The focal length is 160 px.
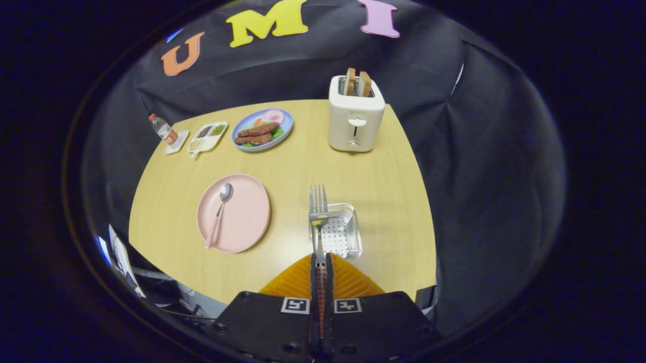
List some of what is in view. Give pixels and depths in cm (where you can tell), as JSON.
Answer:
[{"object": "fork", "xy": [318, 215]}, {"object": "pink plate", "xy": [247, 212], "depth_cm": 33.7}, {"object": "spoon", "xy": [219, 215], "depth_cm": 32.6}, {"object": "wire cutlery holder", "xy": [347, 240]}, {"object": "white toaster", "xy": [356, 116], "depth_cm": 30.7}, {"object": "small bottle", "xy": [163, 129]}]

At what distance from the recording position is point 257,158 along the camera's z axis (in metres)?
0.425

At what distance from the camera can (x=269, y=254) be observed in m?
0.293

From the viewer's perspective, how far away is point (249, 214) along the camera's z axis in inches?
13.16

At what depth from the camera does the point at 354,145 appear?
15.23 inches

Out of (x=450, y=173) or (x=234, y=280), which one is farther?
(x=450, y=173)

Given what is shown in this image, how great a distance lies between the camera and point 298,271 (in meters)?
0.102

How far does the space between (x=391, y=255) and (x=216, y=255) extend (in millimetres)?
394

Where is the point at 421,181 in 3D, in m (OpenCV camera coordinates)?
(0.249, -0.010, 0.382)

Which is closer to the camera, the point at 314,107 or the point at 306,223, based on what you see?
the point at 306,223

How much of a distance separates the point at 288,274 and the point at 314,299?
0.038 metres

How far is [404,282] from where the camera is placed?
0.251 meters

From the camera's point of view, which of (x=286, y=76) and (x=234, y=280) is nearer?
(x=234, y=280)

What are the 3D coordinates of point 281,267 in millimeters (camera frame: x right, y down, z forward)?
(-92, 192, 279)

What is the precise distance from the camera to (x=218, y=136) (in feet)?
1.473

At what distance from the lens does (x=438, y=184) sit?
808mm

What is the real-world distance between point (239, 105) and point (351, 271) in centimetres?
88.1

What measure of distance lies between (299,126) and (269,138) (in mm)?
122
